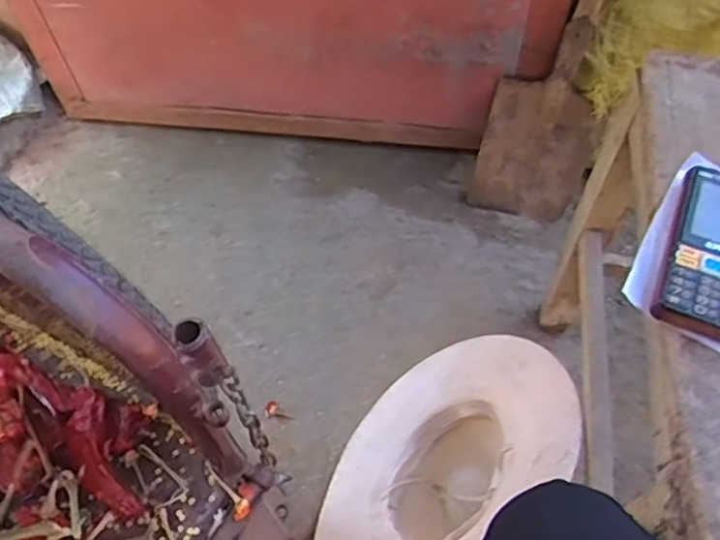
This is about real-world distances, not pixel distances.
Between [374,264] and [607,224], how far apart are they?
379mm

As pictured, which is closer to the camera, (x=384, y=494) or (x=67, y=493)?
(x=67, y=493)

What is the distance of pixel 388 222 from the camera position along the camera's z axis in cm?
100.3

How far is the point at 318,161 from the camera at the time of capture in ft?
3.558

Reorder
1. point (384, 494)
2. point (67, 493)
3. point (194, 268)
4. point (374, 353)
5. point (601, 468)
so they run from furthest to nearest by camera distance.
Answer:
point (194, 268) > point (374, 353) > point (384, 494) > point (601, 468) > point (67, 493)

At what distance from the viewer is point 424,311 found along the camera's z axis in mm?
937

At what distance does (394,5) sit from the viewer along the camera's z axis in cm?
82.6

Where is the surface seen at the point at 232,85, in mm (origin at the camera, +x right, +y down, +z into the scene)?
(-197, -286, 1020)

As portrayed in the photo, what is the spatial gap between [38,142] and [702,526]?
3.620ft

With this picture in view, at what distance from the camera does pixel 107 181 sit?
106.9 centimetres

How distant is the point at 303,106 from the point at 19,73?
0.491 m

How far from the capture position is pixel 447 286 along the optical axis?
0.950m

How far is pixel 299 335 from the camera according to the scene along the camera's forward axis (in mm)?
929

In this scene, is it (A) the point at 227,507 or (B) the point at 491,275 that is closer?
(A) the point at 227,507

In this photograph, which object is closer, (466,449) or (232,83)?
(466,449)

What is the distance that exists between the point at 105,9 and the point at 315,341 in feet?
1.819

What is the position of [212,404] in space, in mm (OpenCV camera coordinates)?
(-76, 69, 338)

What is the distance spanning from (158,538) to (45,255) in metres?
0.226

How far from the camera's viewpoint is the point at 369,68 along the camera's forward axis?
3.038ft

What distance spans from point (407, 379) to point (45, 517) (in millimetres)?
514

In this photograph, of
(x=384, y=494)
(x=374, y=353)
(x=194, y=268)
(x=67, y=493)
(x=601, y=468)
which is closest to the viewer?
(x=67, y=493)

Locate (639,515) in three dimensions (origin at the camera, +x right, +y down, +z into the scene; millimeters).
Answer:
(183, 161, 431)

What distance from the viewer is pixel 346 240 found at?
39.47 inches
